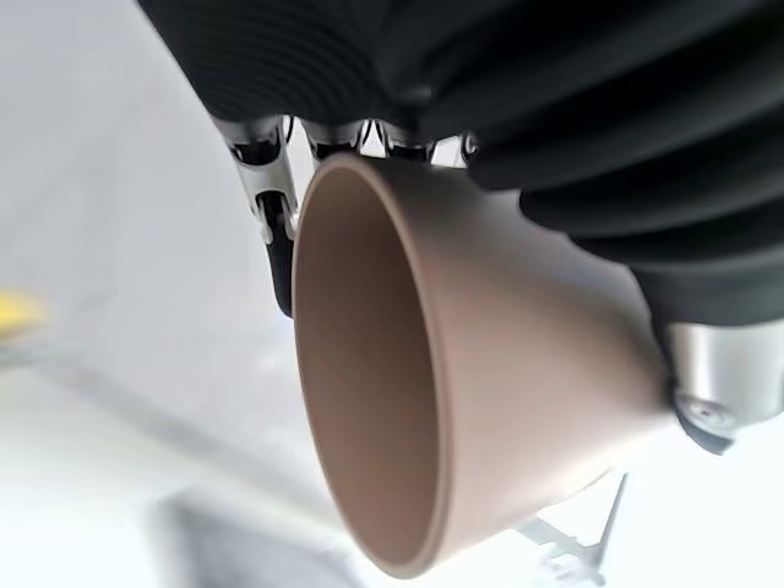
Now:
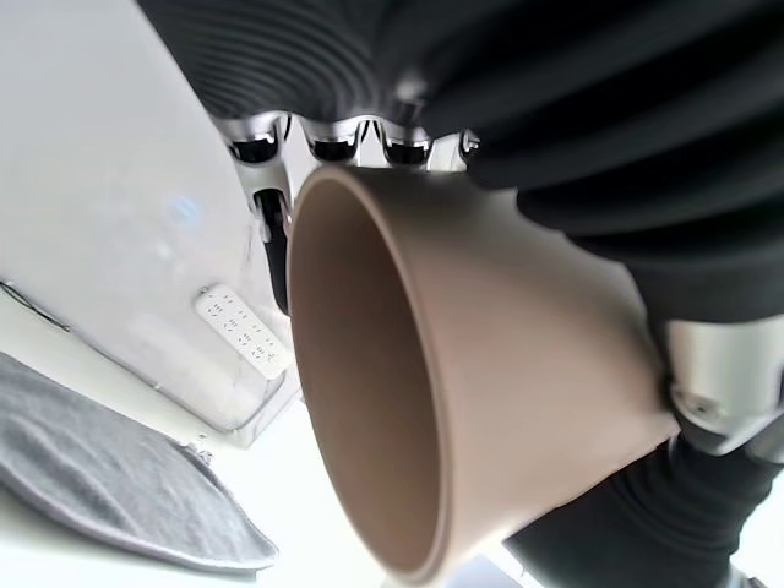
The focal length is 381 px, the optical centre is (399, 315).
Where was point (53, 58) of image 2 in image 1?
[180, 247]
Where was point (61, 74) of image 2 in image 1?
[188, 257]
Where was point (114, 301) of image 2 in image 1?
[254, 428]
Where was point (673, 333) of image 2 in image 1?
on the gripper
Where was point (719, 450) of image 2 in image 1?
on the gripper
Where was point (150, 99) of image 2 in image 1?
[253, 255]
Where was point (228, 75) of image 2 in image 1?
on the gripper
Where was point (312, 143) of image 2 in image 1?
on the gripper
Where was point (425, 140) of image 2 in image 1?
on the gripper
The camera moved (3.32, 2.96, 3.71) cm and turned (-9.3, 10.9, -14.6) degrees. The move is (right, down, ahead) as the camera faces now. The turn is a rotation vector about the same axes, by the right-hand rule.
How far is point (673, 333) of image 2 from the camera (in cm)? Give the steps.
Same point in image 1: it moves with the camera, so can't triangulate
Estimated depth: about 7.0 cm
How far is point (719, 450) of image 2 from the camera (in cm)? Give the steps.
Same point in image 1: it moves with the camera, so can't triangulate
Estimated depth: about 8.5 cm
